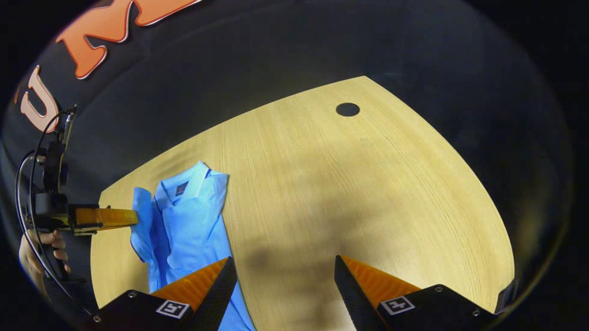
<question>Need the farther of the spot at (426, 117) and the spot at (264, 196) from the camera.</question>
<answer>The spot at (426, 117) lies farther out.</answer>
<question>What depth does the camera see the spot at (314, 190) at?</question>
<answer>Roughly 0.301 metres.</answer>
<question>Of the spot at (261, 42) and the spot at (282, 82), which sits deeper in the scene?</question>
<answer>The spot at (282, 82).</answer>
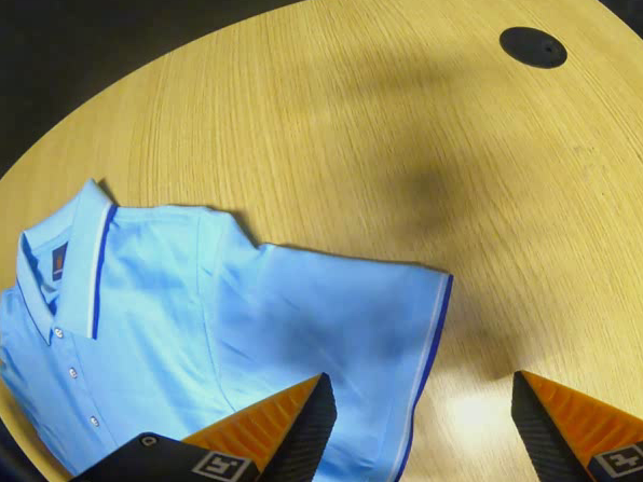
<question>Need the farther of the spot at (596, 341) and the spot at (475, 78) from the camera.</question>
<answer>The spot at (475, 78) lies farther out.</answer>
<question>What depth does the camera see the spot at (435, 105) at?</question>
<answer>Roughly 0.188 metres.</answer>
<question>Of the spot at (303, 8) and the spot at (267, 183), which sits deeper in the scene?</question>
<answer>The spot at (303, 8).</answer>
